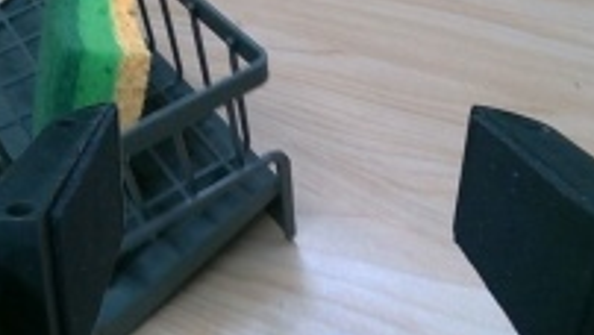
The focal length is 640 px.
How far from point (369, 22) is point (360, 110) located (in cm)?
7.2

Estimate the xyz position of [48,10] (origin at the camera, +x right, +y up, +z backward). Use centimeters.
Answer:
(-8.5, 5.4, -20.8)

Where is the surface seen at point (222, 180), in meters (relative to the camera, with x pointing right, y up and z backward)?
(-0.029, -0.005, -0.240)

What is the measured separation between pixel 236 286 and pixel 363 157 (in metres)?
0.087

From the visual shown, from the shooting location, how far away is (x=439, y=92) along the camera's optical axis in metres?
0.330

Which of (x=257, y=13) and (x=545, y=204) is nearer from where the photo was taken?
(x=545, y=204)

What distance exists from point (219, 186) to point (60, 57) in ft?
0.258

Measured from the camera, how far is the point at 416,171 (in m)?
0.298

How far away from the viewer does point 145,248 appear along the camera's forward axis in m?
0.247

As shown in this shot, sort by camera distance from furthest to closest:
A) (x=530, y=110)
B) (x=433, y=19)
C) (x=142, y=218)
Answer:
(x=433, y=19), (x=530, y=110), (x=142, y=218)

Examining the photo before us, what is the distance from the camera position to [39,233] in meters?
0.066

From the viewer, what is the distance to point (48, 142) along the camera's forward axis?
0.084 meters

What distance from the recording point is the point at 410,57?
0.349 meters

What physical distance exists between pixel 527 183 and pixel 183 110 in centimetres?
12.2

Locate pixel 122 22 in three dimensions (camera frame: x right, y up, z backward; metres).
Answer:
(-0.057, 0.048, -0.202)

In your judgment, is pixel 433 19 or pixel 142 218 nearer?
pixel 142 218

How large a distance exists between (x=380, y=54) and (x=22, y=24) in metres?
0.198

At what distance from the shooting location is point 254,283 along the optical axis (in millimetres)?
266

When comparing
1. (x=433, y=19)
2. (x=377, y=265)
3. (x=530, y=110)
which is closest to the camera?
(x=377, y=265)

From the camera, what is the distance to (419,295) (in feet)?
0.849

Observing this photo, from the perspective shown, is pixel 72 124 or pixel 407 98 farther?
pixel 407 98

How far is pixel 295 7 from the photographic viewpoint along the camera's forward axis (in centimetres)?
38.6
